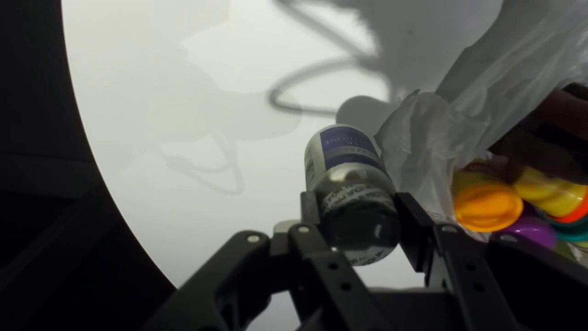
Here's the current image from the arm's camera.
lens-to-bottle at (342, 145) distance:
7.8 inches
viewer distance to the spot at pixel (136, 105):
14.1 inches
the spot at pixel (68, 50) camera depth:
13.2 inches
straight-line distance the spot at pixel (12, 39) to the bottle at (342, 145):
54.3 inches
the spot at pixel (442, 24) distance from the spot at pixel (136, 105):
11.9 inches
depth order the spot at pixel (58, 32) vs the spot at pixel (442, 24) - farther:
The spot at pixel (58, 32)
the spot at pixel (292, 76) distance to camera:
12.2 inches
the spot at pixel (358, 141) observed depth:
8.0 inches
